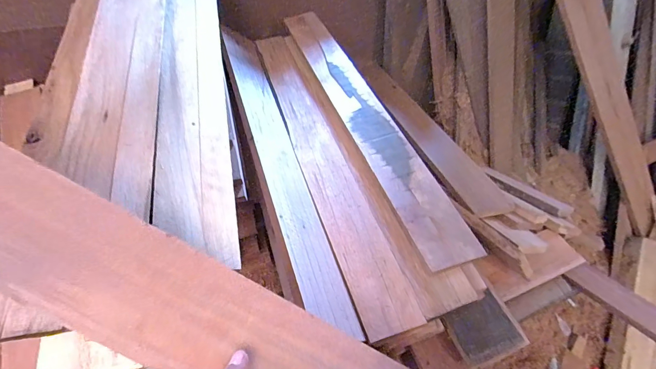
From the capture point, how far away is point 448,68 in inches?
54.73

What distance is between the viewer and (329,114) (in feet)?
3.145

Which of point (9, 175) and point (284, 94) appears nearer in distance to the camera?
point (9, 175)

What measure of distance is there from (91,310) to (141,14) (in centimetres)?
58.1

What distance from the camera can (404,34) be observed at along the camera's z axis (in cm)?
156.6

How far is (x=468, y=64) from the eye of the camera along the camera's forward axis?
129.5 cm

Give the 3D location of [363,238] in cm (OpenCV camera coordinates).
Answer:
(7.0, 10.7, 71.8)

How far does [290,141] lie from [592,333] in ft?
4.827

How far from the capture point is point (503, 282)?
2.668 feet

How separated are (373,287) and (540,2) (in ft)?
4.230

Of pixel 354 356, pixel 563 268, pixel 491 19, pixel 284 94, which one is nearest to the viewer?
pixel 354 356

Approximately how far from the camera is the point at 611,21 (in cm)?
122.2

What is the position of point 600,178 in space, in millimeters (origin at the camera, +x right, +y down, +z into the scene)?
(1148, -25, 1524)

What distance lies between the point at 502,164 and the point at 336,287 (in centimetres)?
100.9

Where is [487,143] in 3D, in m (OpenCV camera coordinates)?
(0.602, -0.154, 1.364)

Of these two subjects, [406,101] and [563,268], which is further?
[406,101]

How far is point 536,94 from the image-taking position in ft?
5.234

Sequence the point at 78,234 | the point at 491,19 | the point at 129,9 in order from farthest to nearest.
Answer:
the point at 491,19 > the point at 129,9 > the point at 78,234

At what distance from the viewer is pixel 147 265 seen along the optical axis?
1.150 feet

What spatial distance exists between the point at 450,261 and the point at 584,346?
4.105 feet

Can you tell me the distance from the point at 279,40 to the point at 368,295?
0.927m

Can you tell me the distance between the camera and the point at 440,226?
0.704 m

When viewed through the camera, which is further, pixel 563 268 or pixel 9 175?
pixel 563 268
